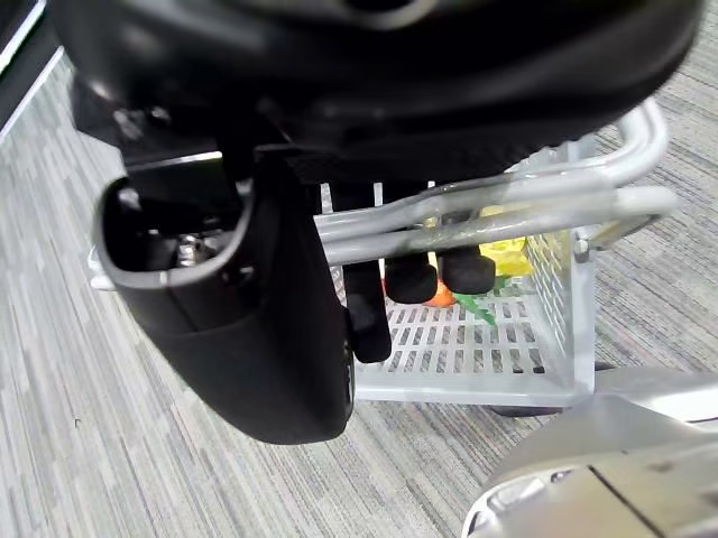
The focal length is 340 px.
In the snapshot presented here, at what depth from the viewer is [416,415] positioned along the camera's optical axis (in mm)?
609

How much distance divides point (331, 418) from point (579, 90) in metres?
0.083

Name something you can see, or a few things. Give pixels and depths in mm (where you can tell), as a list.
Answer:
- basket [471, 358]: 295 mm
- carrot [443, 296]

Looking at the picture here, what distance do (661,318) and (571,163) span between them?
57.7 cm

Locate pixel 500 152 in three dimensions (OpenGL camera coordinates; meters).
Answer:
(0.024, 0.021, -0.060)

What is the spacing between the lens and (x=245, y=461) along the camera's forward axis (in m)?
0.725

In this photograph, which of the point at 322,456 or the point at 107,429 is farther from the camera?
the point at 107,429

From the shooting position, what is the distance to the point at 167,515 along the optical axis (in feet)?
2.527

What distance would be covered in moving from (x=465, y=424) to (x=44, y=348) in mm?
1314

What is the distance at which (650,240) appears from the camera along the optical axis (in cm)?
52.5

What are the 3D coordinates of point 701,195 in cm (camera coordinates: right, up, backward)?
(51.1, 11.9, -51.0)

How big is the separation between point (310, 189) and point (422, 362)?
26.0 cm

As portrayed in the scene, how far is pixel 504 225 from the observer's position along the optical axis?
0.089 m

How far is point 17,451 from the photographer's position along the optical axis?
1.035 metres

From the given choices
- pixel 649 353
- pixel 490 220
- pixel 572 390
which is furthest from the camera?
pixel 649 353

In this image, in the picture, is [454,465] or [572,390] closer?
[572,390]

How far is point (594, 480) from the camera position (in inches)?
4.63

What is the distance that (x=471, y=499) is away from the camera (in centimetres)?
54.7
